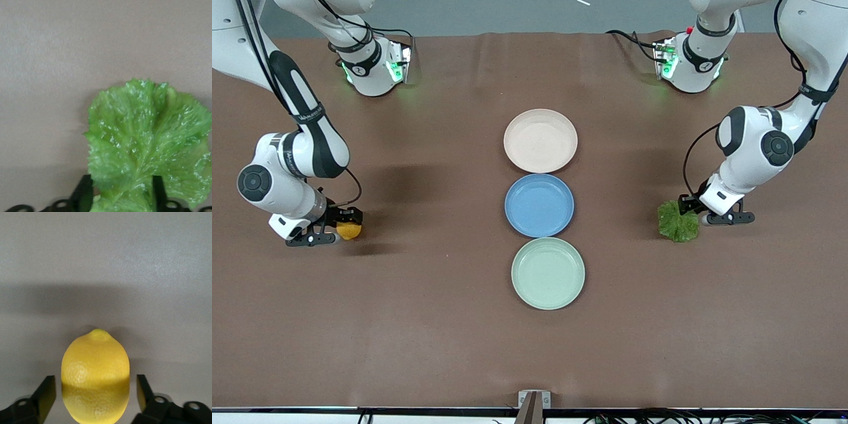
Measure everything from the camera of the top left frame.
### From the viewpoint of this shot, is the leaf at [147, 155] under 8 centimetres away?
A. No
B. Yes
A.

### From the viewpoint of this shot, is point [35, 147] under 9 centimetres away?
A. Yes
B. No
B.

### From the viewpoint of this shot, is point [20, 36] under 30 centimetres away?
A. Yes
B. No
A.

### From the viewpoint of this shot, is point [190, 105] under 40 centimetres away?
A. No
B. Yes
B.

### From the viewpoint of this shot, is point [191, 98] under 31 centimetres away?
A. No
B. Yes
B.

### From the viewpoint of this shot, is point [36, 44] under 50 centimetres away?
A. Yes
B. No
A.

